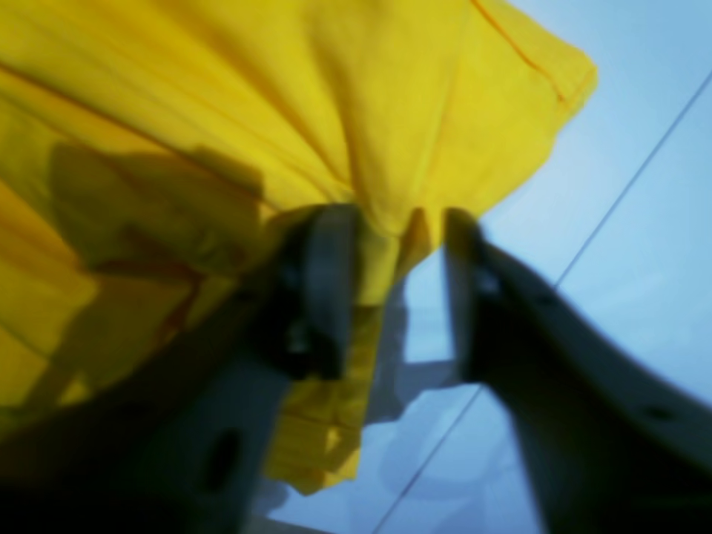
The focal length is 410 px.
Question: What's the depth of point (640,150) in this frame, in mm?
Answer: around 140 millimetres

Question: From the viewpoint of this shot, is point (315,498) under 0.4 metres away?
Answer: yes

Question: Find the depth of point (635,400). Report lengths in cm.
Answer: around 5.3 centimetres

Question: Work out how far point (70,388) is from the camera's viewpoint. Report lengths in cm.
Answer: around 13.5 centimetres

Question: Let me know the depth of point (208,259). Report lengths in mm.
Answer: around 127 millimetres

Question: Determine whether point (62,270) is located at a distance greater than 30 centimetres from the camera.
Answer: no

